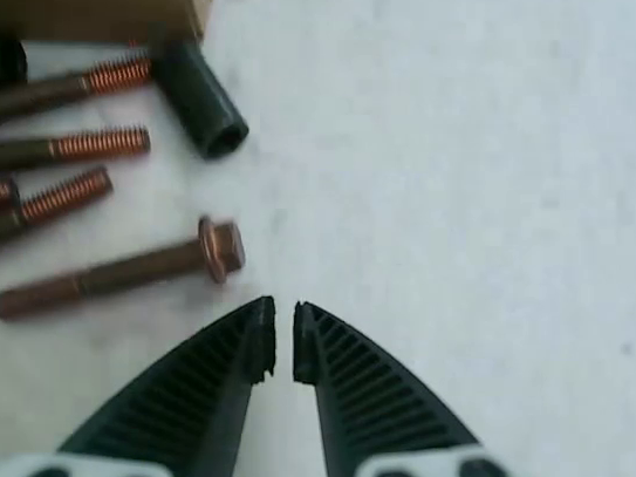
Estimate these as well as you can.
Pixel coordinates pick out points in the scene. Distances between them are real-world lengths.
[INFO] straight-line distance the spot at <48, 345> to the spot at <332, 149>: 11 cm
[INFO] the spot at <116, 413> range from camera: 9 cm
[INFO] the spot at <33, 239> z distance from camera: 17 cm
